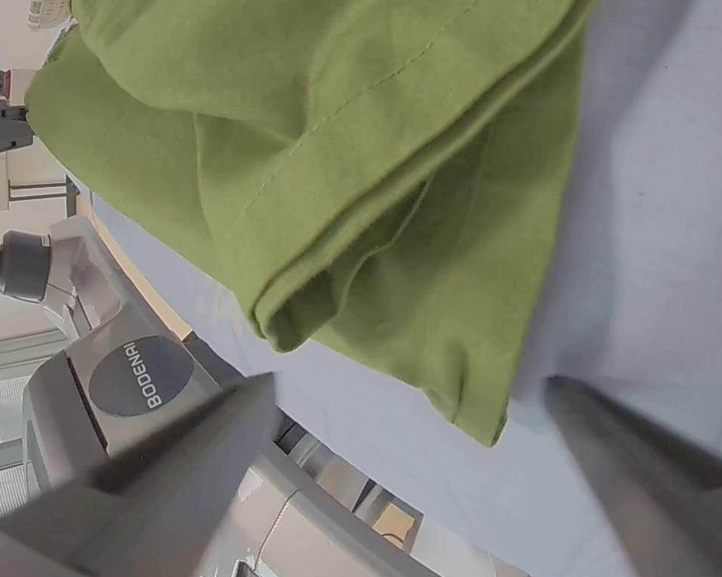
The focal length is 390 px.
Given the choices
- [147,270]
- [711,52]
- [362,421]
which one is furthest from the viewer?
[147,270]

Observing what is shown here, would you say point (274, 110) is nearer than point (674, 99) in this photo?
No

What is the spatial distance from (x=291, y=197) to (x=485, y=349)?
5.4 centimetres

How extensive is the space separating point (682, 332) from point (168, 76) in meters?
0.175

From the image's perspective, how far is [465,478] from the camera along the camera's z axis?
11.6cm

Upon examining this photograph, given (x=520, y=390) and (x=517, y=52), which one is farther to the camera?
(x=520, y=390)

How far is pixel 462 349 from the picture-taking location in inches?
3.51

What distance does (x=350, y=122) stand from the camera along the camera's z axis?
0.075 metres

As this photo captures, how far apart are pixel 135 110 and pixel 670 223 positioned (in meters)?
0.235

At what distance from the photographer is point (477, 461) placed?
111 mm

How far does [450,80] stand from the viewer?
0.064 meters

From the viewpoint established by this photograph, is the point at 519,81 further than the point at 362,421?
No

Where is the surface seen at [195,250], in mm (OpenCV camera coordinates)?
(-68, -13, 156)

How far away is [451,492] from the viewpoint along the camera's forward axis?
0.121m

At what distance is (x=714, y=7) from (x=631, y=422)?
0.293 feet

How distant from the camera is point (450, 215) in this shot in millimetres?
92

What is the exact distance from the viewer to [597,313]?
0.257 feet

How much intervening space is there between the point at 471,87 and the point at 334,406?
12.4 cm

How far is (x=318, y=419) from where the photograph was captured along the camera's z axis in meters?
0.161

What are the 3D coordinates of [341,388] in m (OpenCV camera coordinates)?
(-0.007, 0.036, 0.145)

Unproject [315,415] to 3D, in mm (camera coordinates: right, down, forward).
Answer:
(-19, 52, 162)

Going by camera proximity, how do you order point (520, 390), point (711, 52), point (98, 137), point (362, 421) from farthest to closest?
point (98, 137)
point (362, 421)
point (520, 390)
point (711, 52)

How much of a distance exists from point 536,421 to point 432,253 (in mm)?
51
